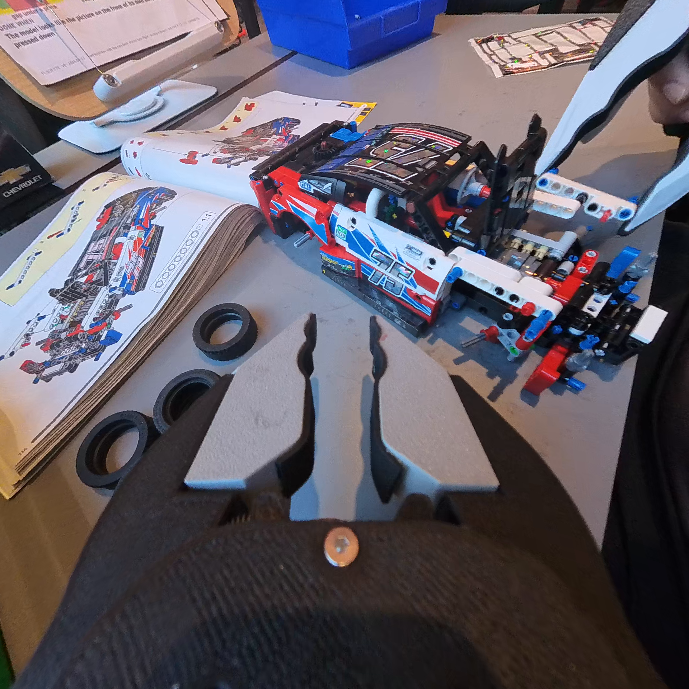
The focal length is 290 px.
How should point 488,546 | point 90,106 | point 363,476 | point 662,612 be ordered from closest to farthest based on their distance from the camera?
point 488,546, point 363,476, point 662,612, point 90,106

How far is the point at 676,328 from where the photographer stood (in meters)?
0.248

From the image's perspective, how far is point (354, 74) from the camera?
45.4 cm

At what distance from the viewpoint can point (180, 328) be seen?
0.226 meters

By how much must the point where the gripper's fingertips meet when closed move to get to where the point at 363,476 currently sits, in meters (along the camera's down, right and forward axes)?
(0.086, 0.010, 0.003)

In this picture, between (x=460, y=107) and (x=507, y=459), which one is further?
(x=460, y=107)

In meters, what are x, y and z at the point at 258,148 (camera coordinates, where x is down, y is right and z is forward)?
(-0.208, -0.091, 0.307)

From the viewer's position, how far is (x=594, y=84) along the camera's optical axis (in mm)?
175

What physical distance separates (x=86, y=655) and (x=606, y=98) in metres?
0.299

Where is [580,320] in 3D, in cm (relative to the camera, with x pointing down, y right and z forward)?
(-1.3, 12.8, 15.7)

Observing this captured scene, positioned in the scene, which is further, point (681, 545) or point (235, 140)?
point (235, 140)

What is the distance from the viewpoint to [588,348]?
0.514 ft

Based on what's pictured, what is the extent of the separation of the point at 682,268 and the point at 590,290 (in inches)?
6.78

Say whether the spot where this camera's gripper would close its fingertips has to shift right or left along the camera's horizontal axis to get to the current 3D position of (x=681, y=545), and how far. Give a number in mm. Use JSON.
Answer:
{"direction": "right", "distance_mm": 224}

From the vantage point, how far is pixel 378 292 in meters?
0.214

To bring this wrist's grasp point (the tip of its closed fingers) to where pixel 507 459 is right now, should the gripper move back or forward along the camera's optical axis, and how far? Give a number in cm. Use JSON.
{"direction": "back", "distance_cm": 8.4}

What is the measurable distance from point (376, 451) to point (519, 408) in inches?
5.05

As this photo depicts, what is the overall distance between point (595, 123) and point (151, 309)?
0.323 metres

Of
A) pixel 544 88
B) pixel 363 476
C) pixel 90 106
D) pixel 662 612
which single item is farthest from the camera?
pixel 544 88

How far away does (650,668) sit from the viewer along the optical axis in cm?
4.1

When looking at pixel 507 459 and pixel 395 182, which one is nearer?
pixel 507 459

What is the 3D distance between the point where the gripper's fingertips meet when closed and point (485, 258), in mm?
85

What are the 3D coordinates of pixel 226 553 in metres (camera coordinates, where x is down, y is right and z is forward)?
(0.035, -0.020, 0.049)

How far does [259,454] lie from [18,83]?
47.8cm

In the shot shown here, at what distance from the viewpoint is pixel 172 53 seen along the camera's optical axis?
36.4cm

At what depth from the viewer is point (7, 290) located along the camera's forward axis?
255mm

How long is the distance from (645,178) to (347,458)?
1.123 feet
